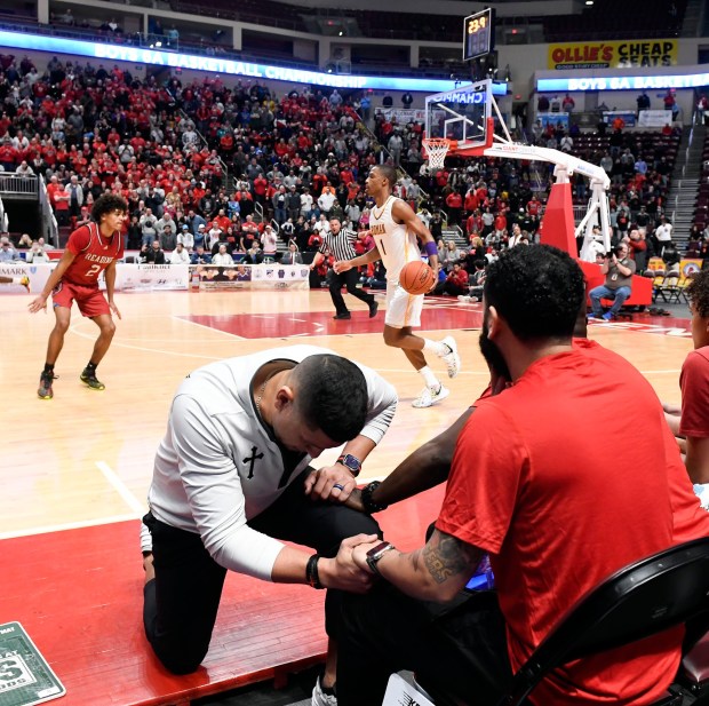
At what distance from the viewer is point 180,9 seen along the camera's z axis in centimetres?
3334

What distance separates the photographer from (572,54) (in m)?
35.6

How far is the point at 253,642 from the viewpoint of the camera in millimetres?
2730

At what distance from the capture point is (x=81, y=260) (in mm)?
6676

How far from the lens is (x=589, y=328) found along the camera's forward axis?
39.0ft

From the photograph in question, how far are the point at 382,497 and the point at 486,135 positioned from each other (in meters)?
12.6

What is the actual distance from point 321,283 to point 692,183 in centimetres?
1736

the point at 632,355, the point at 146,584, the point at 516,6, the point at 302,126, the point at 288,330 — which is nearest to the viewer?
the point at 146,584

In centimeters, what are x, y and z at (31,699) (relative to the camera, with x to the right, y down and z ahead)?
(-96, 103, 232)

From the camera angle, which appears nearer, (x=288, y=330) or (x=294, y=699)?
(x=294, y=699)

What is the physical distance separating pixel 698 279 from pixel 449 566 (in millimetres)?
1926

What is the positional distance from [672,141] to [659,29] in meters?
7.23

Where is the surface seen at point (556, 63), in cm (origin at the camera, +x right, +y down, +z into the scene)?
(918, -1316, 3569)

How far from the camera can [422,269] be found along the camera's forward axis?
20.9ft

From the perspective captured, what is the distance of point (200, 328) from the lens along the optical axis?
1077 cm

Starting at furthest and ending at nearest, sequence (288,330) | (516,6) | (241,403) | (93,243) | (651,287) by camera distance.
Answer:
(516,6) > (651,287) > (288,330) > (93,243) > (241,403)

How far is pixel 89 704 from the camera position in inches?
91.6

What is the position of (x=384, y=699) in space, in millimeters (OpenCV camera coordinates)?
(73, 837, 1896)

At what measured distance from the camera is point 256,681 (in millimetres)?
2580

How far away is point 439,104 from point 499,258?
1625cm

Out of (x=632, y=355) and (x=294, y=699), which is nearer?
(x=294, y=699)

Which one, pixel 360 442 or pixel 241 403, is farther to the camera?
pixel 360 442

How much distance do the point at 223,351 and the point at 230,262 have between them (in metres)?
9.87
